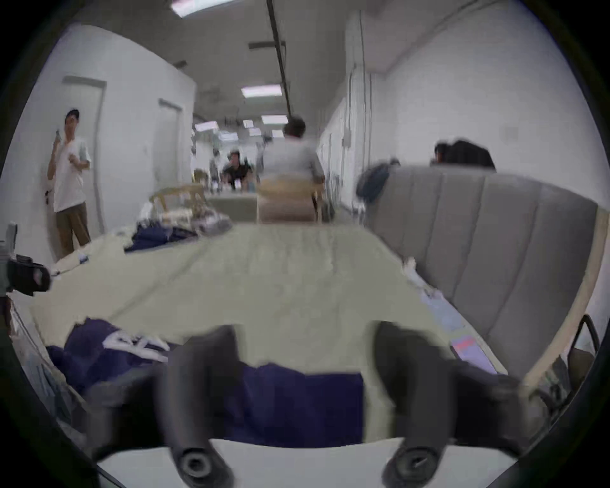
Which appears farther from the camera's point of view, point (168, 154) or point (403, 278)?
point (168, 154)

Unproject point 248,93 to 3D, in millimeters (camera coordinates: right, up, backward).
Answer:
(-1813, 4816, -4272)

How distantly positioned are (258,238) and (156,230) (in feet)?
1.745

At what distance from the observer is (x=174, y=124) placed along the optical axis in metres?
2.523

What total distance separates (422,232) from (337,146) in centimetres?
404.2

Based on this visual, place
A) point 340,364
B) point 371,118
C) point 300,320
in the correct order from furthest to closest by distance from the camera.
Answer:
point 371,118
point 300,320
point 340,364

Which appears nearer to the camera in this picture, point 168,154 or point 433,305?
point 433,305

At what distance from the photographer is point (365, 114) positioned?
9.906 ft

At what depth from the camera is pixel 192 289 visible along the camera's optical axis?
1.431ft

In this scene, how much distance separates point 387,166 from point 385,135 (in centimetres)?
296.1

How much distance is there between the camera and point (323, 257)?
26.73 inches

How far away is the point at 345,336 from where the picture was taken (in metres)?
0.329

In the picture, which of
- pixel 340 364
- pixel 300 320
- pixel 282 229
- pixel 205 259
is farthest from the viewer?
pixel 282 229

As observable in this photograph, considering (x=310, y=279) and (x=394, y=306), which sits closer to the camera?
(x=394, y=306)

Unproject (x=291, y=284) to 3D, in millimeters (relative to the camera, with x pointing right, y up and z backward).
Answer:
(-38, -113, -503)

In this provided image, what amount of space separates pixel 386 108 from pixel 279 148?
2860 millimetres

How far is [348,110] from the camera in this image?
300.1 centimetres

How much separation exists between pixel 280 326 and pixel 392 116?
357.4 cm

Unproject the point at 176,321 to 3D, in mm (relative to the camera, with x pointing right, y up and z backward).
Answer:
(-289, -174, -317)

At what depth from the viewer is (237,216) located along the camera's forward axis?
2.111m

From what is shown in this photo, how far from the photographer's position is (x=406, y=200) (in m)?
0.574

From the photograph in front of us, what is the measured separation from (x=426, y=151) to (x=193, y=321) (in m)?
2.744

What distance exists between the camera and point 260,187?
1.206 m
